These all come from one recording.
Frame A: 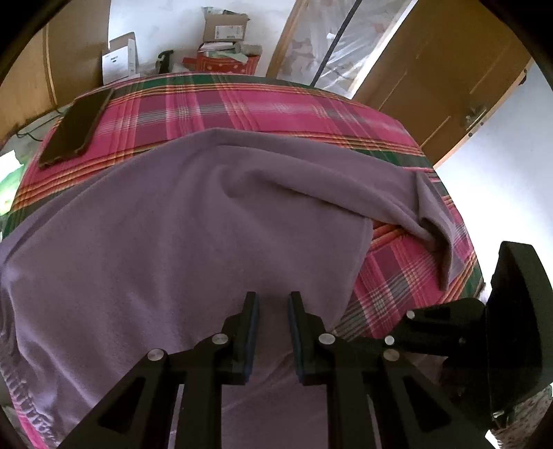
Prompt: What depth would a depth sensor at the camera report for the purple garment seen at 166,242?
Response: approximately 13 cm

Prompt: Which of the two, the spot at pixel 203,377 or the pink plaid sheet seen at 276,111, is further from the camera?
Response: the pink plaid sheet seen at 276,111

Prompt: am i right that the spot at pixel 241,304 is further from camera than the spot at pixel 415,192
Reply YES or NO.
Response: NO

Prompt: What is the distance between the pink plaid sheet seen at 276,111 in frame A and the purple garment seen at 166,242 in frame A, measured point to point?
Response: approximately 23 cm

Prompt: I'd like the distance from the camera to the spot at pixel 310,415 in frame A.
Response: approximately 11 cm

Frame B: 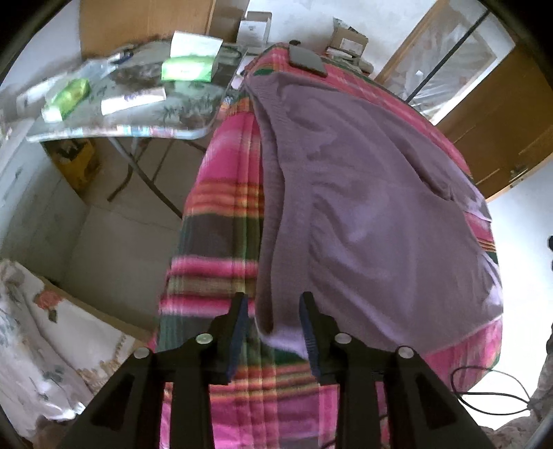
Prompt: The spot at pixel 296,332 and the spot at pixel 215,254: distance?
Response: approximately 8 cm

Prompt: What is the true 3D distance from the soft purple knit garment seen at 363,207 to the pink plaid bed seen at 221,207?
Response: approximately 13 cm

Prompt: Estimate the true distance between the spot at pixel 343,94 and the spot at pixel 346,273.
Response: approximately 29 cm

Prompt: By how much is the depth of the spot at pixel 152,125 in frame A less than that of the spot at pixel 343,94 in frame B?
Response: 9 cm

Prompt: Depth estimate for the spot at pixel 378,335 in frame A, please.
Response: approximately 16 cm

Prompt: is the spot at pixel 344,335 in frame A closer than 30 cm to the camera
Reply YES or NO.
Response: YES

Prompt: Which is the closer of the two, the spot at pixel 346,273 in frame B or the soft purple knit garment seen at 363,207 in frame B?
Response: the spot at pixel 346,273 in frame B

